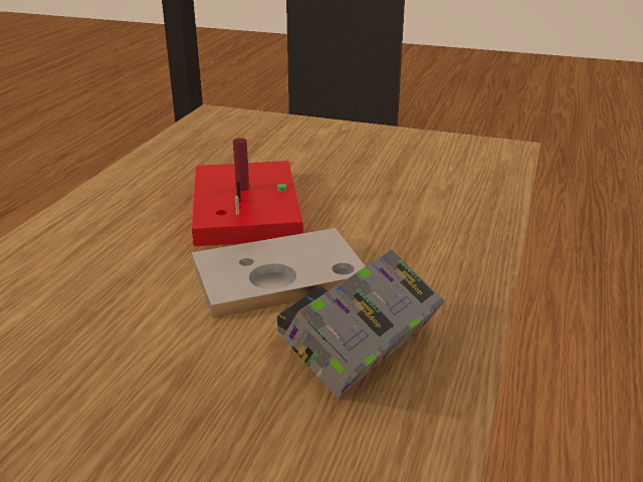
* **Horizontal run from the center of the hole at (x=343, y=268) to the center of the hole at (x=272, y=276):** 3 in
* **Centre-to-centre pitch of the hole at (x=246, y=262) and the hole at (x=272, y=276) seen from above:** 2 in
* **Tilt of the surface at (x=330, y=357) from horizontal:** 90°
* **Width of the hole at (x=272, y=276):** 2 in
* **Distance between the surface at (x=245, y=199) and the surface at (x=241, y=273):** 7 in
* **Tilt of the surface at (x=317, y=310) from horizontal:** 27°
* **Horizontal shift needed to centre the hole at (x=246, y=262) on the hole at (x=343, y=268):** 4 in
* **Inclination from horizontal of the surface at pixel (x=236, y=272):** 0°
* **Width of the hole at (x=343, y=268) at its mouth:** 1 in
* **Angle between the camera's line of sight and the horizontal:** 30°
